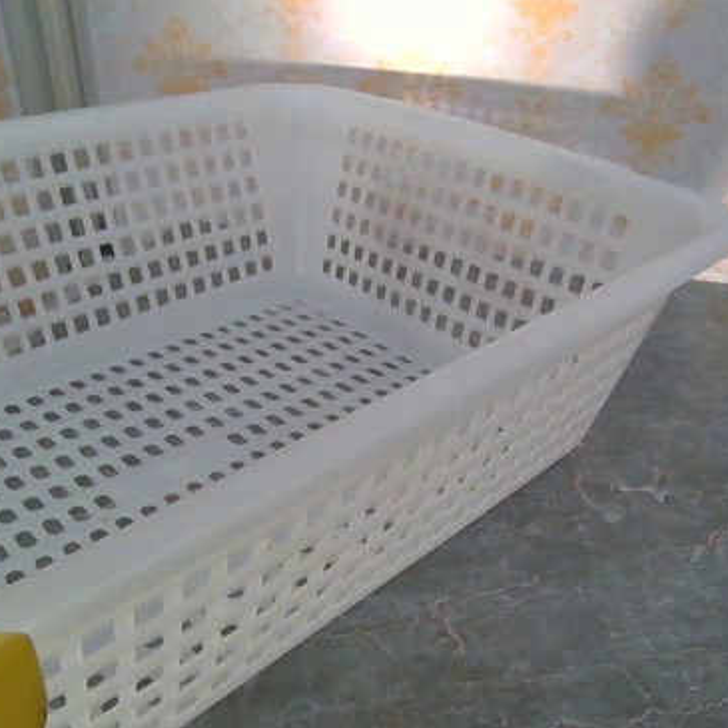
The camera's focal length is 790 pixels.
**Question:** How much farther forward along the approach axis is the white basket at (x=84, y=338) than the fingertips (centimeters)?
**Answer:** approximately 26.0 cm

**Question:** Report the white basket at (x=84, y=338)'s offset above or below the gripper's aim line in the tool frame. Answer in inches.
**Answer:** down 2.6 in

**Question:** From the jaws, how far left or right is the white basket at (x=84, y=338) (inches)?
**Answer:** left 6.1 in

